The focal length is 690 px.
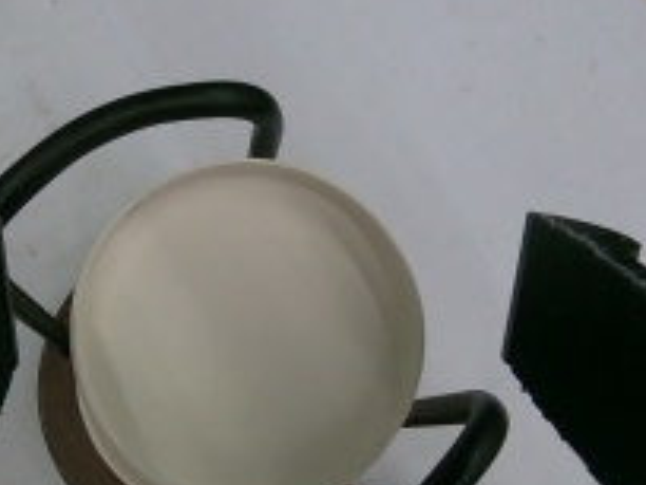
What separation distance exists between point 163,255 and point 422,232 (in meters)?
0.174

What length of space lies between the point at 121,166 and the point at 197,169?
0.150m

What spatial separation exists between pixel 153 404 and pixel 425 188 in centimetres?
19.1

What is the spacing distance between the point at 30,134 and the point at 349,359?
0.614 feet

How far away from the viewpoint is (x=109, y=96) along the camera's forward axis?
25.6 centimetres

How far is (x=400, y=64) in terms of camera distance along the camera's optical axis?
0.945ft

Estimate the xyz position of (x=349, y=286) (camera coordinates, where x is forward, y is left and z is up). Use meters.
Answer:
(0.110, -0.004, -0.007)

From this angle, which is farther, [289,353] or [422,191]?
[422,191]

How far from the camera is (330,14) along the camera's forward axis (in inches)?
11.34

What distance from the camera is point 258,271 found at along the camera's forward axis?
108 millimetres

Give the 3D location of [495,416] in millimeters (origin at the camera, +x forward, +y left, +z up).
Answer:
(106, -25, -26)

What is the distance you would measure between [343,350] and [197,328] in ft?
0.075

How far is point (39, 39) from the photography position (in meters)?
0.257

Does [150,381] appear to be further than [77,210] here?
No

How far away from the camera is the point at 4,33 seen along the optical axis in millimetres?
254

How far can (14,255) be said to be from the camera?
23.1cm

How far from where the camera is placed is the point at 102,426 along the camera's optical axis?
0.097 metres

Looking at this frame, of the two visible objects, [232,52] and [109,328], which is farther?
[232,52]

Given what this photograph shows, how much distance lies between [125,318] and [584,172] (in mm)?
232

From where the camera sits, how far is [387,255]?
0.113 m

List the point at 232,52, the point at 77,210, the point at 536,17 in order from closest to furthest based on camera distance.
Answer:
1. the point at 77,210
2. the point at 232,52
3. the point at 536,17

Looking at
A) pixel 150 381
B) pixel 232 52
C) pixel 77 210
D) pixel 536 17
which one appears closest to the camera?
pixel 150 381

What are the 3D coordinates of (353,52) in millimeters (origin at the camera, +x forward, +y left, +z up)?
(285, -10, 75)
